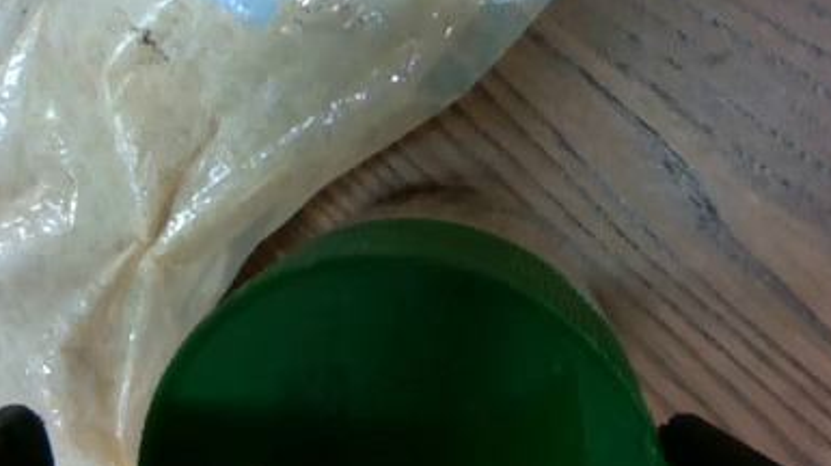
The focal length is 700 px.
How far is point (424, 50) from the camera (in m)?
0.124
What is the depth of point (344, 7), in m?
0.124
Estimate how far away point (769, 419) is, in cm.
15.3
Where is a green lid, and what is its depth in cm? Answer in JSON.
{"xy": [398, 434], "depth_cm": 8.1}
